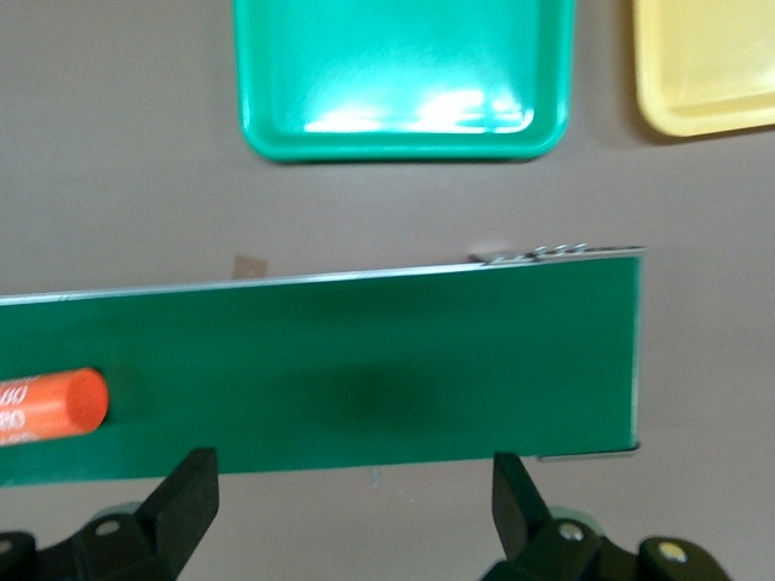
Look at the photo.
### Which direction, left or right, would a camera pan that heads away from the orange cylinder located at (63, 404)?
1: right
2: left
1

### Swiping the orange cylinder located at (63, 404) away from the gripper: right or left, from the camera's view?
1: left
2: right
1

### If the robot shifts sideways to the camera's right, does it go away from or toward the yellow tray located at (704, 53)?
1: toward
2: away from
1

